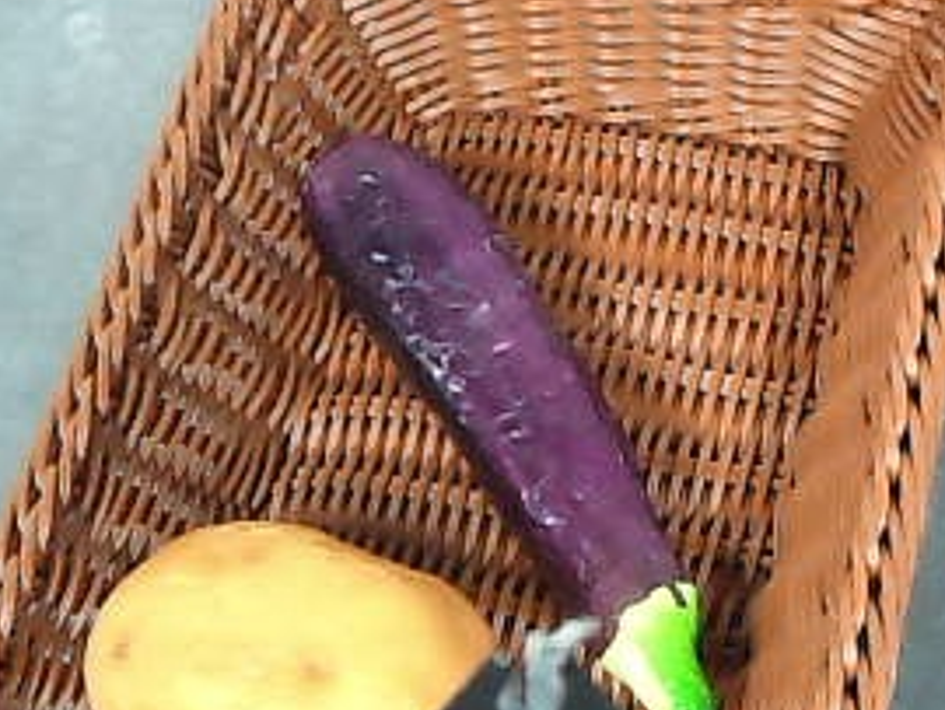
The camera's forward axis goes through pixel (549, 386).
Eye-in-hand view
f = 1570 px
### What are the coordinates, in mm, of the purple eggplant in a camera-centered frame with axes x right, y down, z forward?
(-19, -7, 359)

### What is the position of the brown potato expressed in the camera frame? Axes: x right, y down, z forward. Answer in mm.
(-55, 55, 314)

